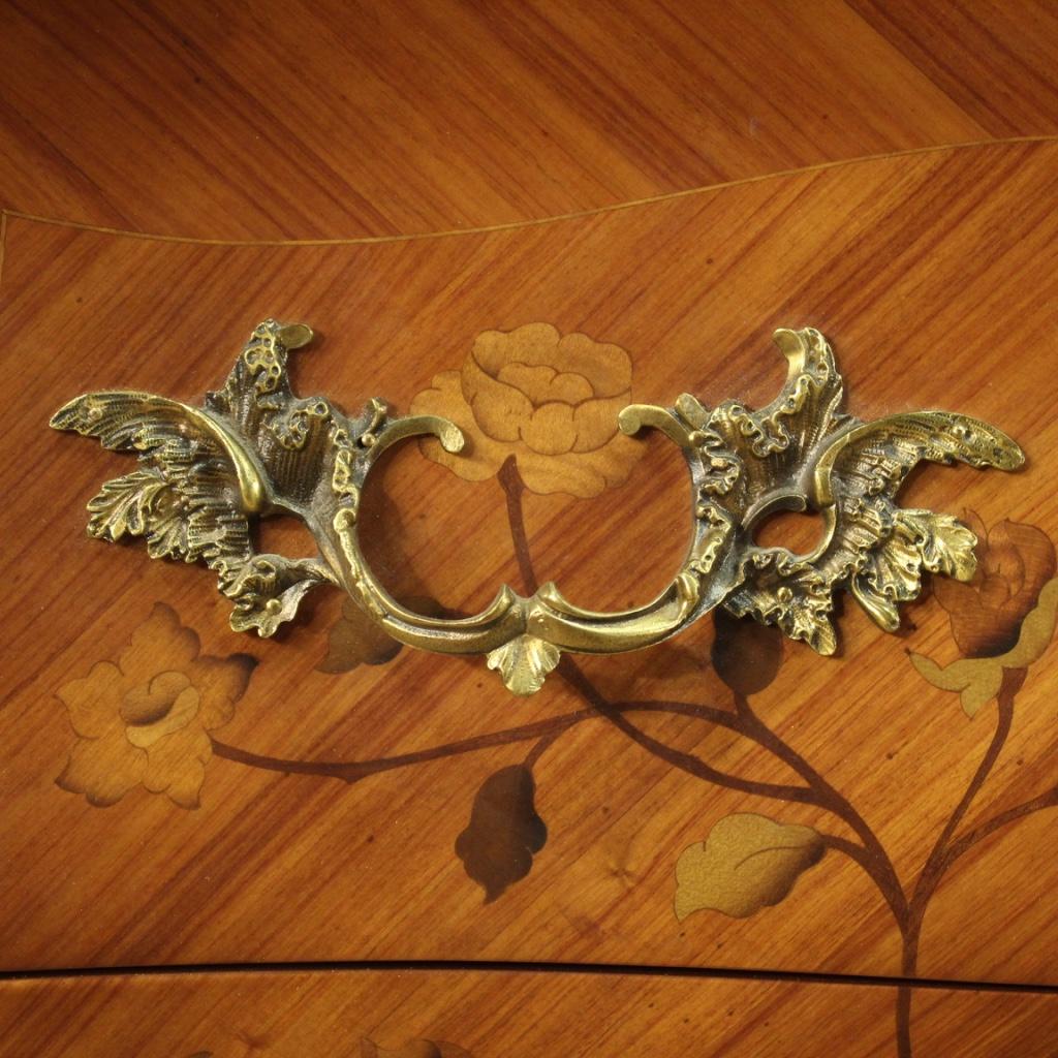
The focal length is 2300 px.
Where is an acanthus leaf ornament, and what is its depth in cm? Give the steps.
Location: (532, 630)
Edge pixels: (102, 490), (969, 534)
Apparent size = √((969 - 102)² + (534 - 490)²) = 868 px
Actual size ≈ 16.0 cm
Distance from the camera = focal length · actual size / apparent size = 2300 · 16.0 / 868 = 42.4 cm
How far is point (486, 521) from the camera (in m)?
0.43
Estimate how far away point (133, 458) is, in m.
0.44
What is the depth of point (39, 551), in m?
0.43
